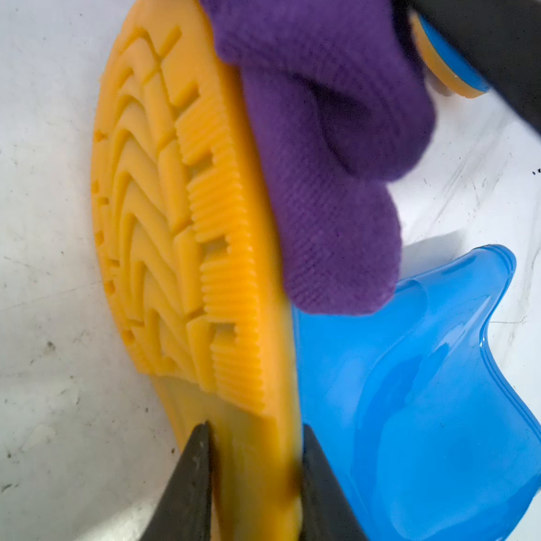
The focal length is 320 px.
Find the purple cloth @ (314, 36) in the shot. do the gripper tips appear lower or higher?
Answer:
In the shot, the gripper tips appear lower than the purple cloth @ (314, 36).
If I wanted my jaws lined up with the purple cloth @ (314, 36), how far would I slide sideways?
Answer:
For the purple cloth @ (314, 36): 1.2 centimetres to the right.
